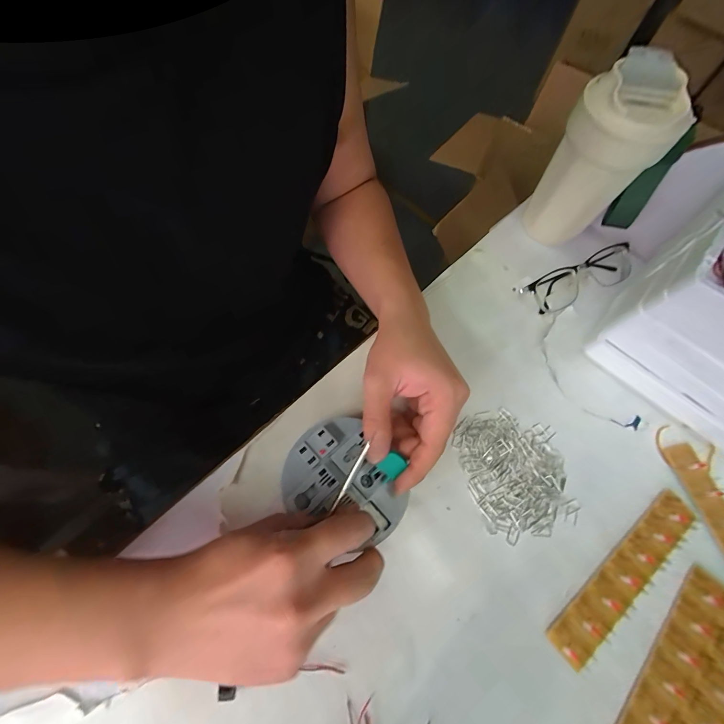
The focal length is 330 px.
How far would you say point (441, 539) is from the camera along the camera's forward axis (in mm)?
271

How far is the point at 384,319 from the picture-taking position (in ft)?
0.939

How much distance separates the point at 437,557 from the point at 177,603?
0.184m

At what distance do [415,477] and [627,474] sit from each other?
8.13 inches

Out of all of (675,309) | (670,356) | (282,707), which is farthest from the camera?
(670,356)

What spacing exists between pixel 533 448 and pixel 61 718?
0.387 metres

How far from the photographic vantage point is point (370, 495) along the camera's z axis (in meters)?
0.265

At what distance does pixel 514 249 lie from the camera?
1.342ft

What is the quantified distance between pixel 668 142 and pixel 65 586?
0.518 metres

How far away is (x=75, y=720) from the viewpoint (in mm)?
211

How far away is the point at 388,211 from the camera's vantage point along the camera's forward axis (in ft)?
1.206

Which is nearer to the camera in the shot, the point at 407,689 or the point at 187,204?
the point at 407,689

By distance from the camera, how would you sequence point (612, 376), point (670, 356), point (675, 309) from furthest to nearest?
point (612, 376) → point (670, 356) → point (675, 309)

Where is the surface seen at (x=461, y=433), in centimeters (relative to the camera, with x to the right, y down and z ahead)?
(9.1, 6.6, 30.2)

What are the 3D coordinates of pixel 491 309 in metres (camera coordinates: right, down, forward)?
(0.141, -0.057, 0.360)

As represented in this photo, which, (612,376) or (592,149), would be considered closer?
(592,149)

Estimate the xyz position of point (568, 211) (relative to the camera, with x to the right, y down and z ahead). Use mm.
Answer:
(221, -162, 354)

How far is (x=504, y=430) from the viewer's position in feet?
1.008

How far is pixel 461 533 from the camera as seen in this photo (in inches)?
10.71

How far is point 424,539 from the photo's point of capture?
271 mm

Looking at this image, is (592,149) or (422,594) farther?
(592,149)

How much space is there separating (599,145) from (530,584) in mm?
377

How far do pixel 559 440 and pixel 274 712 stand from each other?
0.994 feet
